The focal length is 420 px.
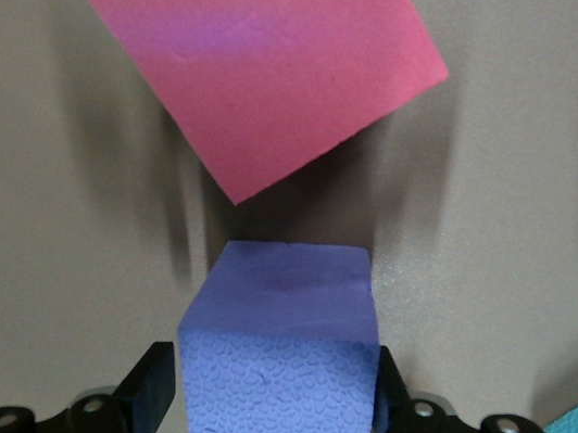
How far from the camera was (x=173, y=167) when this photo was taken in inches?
6.67

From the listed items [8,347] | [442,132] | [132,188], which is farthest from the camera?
[8,347]

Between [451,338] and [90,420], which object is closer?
[90,420]

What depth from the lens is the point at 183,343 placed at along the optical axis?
0.417ft

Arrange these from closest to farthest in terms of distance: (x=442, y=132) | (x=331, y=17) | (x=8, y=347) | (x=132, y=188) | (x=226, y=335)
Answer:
1. (x=331, y=17)
2. (x=226, y=335)
3. (x=442, y=132)
4. (x=132, y=188)
5. (x=8, y=347)

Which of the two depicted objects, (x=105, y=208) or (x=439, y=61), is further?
(x=105, y=208)

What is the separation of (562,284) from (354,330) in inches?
4.01

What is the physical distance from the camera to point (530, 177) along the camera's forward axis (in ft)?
0.506

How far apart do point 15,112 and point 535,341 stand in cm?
23.6

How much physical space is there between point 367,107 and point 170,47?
0.153 ft

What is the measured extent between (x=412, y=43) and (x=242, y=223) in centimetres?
10.4

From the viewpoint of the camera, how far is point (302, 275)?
0.499 feet

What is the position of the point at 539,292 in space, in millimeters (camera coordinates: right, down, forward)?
(103, 31, 170)

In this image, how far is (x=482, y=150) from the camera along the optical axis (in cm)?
15.3

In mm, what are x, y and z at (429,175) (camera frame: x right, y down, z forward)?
(53, -16, 158)

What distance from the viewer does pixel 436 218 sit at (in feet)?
0.539

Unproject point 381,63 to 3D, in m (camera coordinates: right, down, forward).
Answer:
(0.020, -0.034, 0.092)

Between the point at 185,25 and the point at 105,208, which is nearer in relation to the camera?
the point at 185,25

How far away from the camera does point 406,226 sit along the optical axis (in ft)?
0.547

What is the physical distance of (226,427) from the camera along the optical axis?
134mm

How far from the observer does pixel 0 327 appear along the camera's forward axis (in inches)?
8.27

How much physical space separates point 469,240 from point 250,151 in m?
0.107

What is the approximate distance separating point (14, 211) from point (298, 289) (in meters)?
0.133
